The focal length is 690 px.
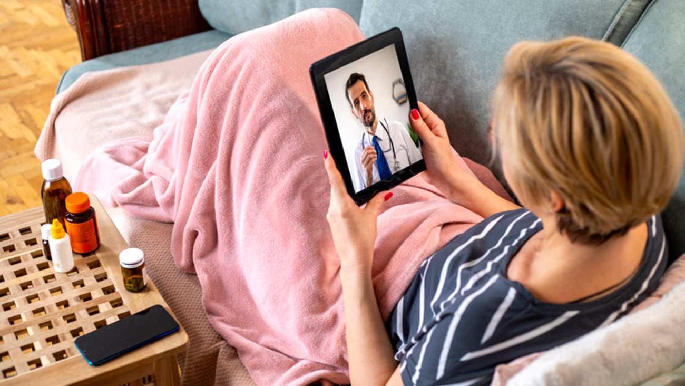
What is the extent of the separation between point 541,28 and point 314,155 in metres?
0.47

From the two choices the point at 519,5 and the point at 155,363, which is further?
the point at 519,5

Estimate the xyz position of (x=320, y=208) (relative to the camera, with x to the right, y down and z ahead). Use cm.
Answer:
(-4, 3, 124)

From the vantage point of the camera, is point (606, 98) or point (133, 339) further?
point (133, 339)

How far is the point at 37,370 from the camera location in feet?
3.32

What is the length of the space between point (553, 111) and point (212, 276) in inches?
31.6

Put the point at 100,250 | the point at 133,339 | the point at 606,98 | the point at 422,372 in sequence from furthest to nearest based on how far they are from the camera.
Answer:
1. the point at 100,250
2. the point at 133,339
3. the point at 422,372
4. the point at 606,98

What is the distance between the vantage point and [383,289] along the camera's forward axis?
1.10m

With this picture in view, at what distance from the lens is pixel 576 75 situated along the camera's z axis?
0.73 metres

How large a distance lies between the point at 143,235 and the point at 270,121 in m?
0.42

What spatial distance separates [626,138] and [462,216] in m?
0.48

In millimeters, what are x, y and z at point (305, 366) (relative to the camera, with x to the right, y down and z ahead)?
(-62, 287, 1143)

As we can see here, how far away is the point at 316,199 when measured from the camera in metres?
1.25

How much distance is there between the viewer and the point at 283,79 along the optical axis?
50.4 inches

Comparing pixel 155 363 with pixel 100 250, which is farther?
pixel 100 250

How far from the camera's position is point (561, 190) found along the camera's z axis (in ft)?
2.43

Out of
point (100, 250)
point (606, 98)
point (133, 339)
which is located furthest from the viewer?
point (100, 250)

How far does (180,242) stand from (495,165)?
0.66 metres

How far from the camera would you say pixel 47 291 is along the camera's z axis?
1.18m

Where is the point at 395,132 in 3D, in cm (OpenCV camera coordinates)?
(9, -10, 116)

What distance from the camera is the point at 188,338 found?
1.18 metres

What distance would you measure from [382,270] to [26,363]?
0.57 meters

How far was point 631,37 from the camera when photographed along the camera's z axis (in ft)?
3.86
